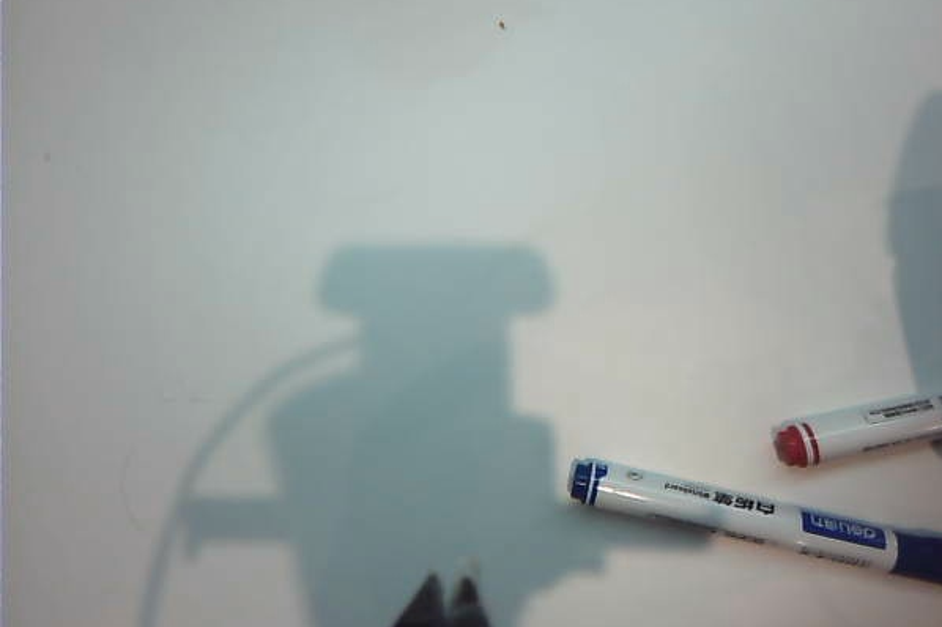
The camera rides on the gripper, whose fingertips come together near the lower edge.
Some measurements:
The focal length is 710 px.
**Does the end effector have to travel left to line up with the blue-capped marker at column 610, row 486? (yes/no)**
No.

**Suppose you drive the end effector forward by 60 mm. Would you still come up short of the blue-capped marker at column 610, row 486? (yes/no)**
Yes.

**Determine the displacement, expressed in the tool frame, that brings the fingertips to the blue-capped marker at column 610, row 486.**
Right: 41 mm, then down: 96 mm, then forward: 129 mm.

